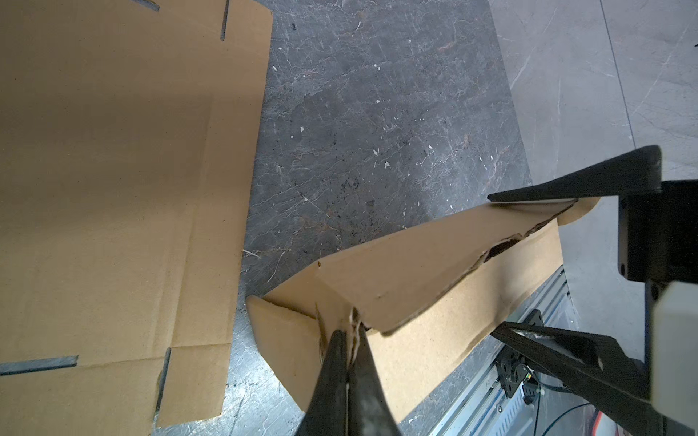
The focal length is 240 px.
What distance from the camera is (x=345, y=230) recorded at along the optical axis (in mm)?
305

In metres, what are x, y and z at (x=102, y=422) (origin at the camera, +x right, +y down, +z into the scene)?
(-0.172, 0.142, 0.171)

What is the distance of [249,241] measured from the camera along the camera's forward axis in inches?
9.53

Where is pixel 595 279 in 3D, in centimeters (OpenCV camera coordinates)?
(64.0, 17.8, 63.3)

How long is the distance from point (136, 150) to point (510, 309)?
31.7 cm

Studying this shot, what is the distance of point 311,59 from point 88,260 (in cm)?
28.5

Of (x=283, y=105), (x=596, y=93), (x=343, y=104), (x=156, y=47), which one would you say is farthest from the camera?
(x=596, y=93)

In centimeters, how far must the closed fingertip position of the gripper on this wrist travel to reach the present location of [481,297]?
11.1

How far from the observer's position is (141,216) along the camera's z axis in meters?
0.20

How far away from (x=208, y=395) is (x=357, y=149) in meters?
0.28

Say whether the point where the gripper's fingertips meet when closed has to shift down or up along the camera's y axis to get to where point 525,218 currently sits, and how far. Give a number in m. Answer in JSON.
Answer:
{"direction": "up", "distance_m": 0.043}

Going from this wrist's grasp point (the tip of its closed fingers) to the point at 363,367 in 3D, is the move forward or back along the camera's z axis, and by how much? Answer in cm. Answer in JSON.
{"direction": "back", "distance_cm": 2.1}

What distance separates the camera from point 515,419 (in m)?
0.46

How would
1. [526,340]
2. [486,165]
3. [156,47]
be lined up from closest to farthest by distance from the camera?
[526,340] → [156,47] → [486,165]

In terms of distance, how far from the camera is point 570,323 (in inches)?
25.62

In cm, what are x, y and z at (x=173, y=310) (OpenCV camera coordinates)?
(-14.4, 8.0, 20.1)

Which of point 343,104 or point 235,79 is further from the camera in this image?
point 343,104

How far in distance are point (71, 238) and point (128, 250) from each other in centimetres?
3.3

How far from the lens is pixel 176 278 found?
0.20m

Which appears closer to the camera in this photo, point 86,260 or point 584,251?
point 86,260

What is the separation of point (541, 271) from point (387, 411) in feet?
0.72

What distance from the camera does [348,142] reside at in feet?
1.06

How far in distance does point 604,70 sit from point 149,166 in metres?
0.84

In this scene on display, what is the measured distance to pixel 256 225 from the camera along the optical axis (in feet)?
0.81

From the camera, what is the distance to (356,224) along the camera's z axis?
0.31 metres

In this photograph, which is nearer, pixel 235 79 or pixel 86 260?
pixel 86 260

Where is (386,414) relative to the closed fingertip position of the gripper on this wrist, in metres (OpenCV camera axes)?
(0.010, -0.003, -0.034)
